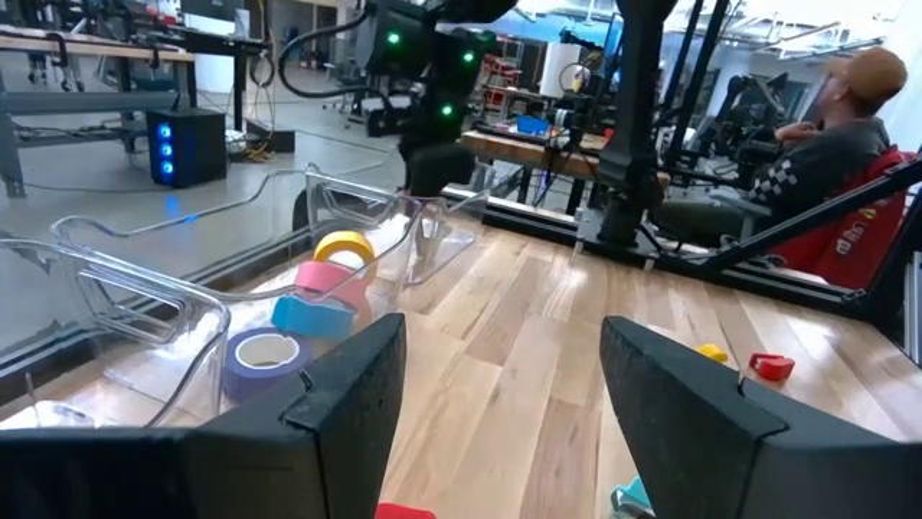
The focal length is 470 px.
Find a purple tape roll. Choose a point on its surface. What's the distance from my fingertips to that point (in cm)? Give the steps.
Where the fingertips would meet: at (507, 345), depth ≈ 11.0 cm
Purple tape roll: at (270, 353), depth ≈ 33.4 cm
Ahead = object depth − fingertip depth = 33.4 − 11.0 = 22.4 cm
Right of the fingertips ≈ -15.0 cm
Down from the fingertips ≈ 4.6 cm
Straight-line distance = √(ahead² + right² + down²) = √(22.4² + (-15.0)² + 4.6²) = 27.3 cm
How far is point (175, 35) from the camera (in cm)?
356.5
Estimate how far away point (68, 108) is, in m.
3.02
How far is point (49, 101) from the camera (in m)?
2.92
